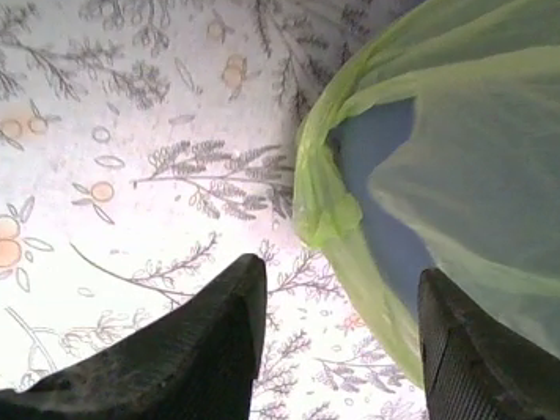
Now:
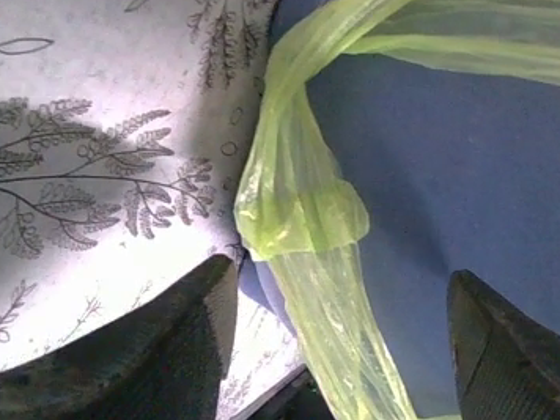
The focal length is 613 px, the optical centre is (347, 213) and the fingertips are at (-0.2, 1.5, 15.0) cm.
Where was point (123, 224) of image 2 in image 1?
[272, 208]
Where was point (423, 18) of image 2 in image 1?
[372, 76]
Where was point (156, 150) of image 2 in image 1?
[279, 167]
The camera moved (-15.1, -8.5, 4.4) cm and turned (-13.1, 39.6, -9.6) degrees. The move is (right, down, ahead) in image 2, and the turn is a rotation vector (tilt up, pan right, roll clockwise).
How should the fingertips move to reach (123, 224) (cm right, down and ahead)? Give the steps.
Match in image 1: (272, 208)
Lens distortion: small
Without the rotation = (272, 208) rotated by (13.1, -39.6, 9.6) degrees = (-298, -45)
Parallax in x = -298 - 123 = -421 px
Pixels from centre = -298 - 347 = -645 px
Depth = (focal length * move right - pixels from centre * move ahead) / parallax = (613 * (-15.1) - (-645) * 4.4) / (-421) = (-9256.3 - (-2838)) / (-421) = -6418.3 / (-421) = 15.2 cm
Right of the camera = (x - centre x) * depth / focal length = (123 - 347) * 15.2 / 613 = -5.6 cm
Down from the camera = (y - centre y) * depth / focal length = (224 - 213) * 15.2 / 613 = 0.3 cm
Offset = (right, down, depth) - fingertips = (-5.6, 0.3, 15.2) - (-0.2, 1.5, 15.0) = (-5.4, -1.2, 0.2) cm
Between the fingers? no
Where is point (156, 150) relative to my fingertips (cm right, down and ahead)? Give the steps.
Match in image 1: (279, 167)
Lens distortion: small
Without the rotation = (279, 167) rotated by (13.1, -39.6, 9.6) degrees = (-278, -105)
Parallax in x = -278 - 156 = -434 px
Pixels from centre = -278 - 347 = -625 px
Depth = (focal length * move right - pixels from centre * move ahead) / parallax = (613 * (-15.1) - (-625) * 4.4) / (-434) = (-9256.3 - (-2750)) / (-434) = -6506.3 / (-434) = 15.0 cm
Right of the camera = (x - centre x) * depth / focal length = (156 - 347) * 15.0 / 613 = -4.7 cm
Down from the camera = (y - centre y) * depth / focal length = (150 - 213) * 15.0 / 613 = -1.5 cm
Offset = (right, down, depth) - fingertips = (-4.7, -1.5, 15.0) - (-0.2, 1.5, 15.0) = (-4.5, -3.0, 0.0) cm
Between the fingers? no
